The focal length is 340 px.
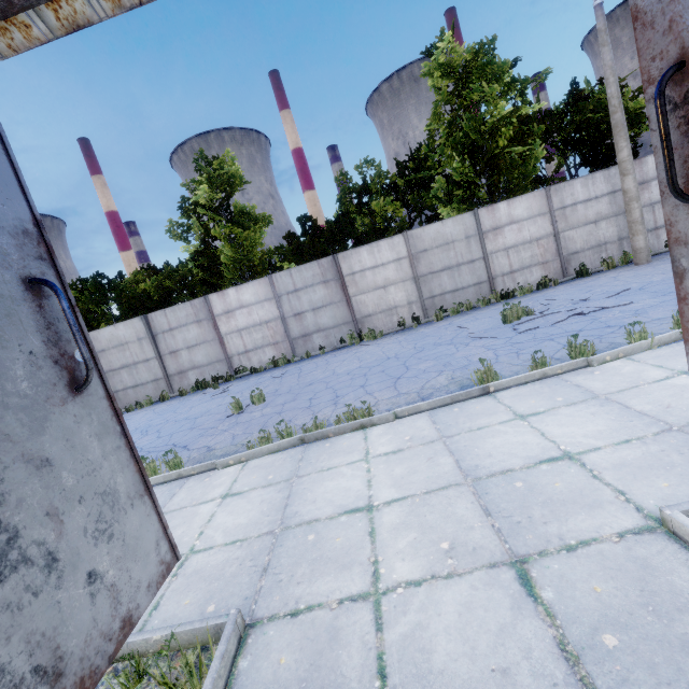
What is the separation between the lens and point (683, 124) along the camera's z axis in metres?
1.11

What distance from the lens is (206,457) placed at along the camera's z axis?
6.36 meters

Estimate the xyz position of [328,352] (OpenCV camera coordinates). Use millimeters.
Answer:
(-641, 332, 14156)

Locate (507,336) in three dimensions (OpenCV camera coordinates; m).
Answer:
(3.91, -0.19, 8.27)

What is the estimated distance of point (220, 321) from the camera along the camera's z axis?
1488 centimetres

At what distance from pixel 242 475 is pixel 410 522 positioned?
9.66ft

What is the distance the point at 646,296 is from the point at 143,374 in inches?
696

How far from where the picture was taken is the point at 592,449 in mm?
3318

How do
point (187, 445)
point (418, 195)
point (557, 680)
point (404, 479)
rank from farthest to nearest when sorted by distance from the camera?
point (418, 195) > point (187, 445) > point (404, 479) > point (557, 680)

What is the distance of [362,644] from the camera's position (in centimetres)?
216

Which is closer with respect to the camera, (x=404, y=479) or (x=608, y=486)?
(x=608, y=486)

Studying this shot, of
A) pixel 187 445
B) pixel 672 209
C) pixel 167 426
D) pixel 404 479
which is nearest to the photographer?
pixel 672 209

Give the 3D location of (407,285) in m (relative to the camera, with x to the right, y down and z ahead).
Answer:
(2.60, -2.42, 14.20)

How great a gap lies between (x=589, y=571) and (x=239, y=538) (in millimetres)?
3077

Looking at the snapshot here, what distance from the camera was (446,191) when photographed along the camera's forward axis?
1827 centimetres

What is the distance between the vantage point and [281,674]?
2131 millimetres

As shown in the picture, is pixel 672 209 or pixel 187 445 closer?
pixel 672 209

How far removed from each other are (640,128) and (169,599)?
29.5 metres

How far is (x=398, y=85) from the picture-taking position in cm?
7500

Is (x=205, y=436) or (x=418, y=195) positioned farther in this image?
(x=418, y=195)

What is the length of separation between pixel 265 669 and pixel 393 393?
15.9ft

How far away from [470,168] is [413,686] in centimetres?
1685

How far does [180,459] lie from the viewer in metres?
6.15
